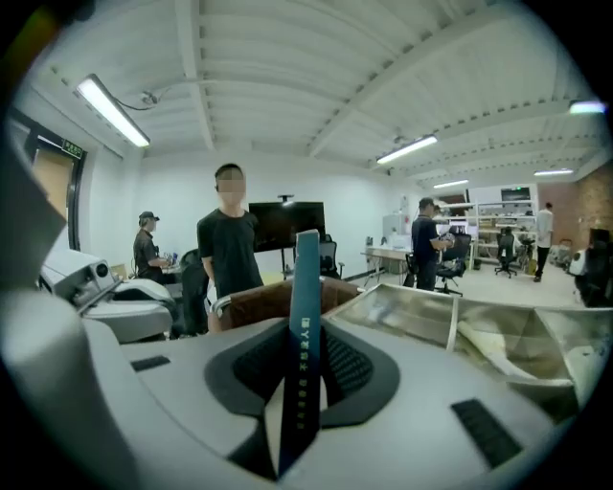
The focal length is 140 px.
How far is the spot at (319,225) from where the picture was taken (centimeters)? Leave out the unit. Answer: 241.9
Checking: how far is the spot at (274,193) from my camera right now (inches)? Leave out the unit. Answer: 93.0
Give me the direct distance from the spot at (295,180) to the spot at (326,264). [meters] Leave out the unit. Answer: 1.635
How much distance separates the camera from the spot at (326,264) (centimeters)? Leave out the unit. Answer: 267.2
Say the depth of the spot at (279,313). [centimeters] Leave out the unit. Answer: 55.1
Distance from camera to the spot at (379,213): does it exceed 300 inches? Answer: No
